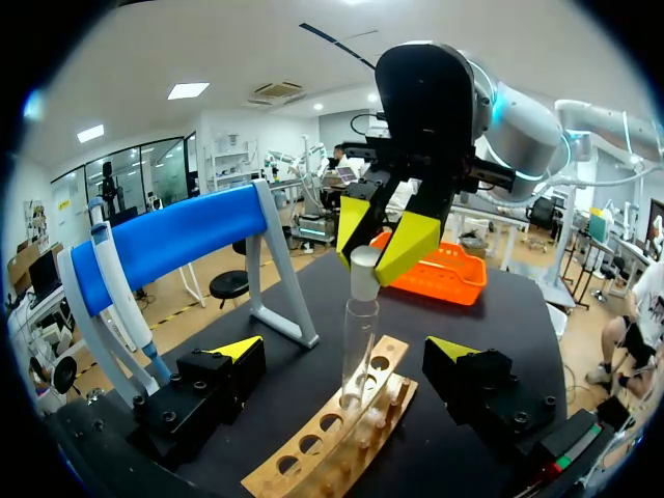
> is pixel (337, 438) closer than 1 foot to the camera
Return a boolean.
true
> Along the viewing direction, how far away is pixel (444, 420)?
0.7 feet
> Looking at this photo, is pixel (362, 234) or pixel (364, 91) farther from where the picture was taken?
pixel (364, 91)
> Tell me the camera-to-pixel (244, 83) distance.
8.1 feet
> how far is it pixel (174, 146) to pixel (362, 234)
20.4 feet
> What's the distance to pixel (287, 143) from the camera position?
16.8 feet
